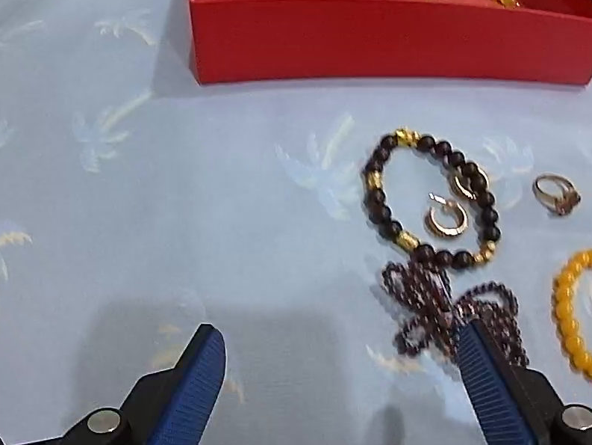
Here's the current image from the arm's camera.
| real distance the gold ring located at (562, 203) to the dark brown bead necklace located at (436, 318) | 90 mm |
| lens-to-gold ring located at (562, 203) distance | 196 mm |
